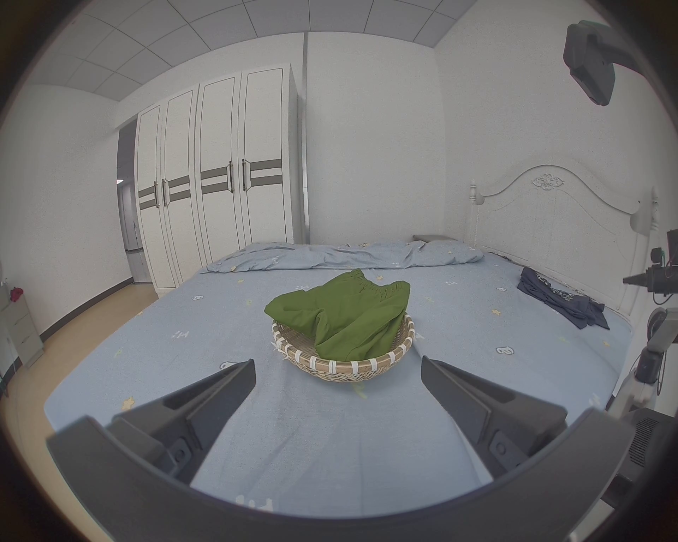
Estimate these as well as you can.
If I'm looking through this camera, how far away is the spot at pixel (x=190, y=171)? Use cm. It's about 111.7 centimetres away.
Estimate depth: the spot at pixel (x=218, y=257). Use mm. About 1379 millimetres from the camera.
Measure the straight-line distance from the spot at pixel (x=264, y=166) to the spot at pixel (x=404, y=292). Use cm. Approximately 134.1 centimetres.
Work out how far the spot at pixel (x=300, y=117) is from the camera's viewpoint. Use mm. Its depth is about 1464 millimetres.
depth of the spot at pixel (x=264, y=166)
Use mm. 1182 millimetres or so.
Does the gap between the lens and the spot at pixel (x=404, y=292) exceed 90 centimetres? no
